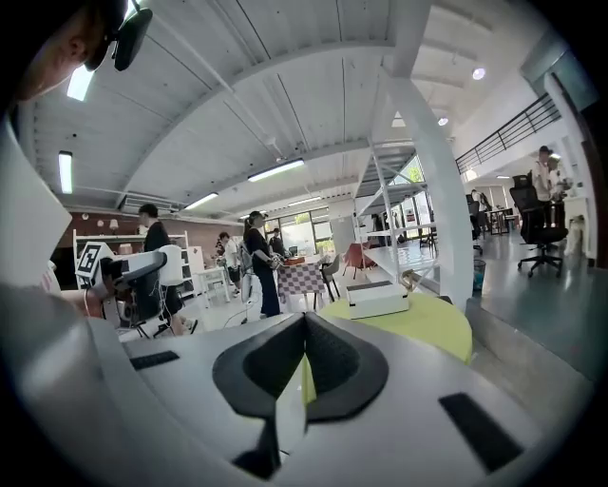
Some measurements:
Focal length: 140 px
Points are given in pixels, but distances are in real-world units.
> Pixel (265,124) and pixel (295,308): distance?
Roughly 3.07 m in a straight line.
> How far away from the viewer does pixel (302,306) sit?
Around 2.36 m.
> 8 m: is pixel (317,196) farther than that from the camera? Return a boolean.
false
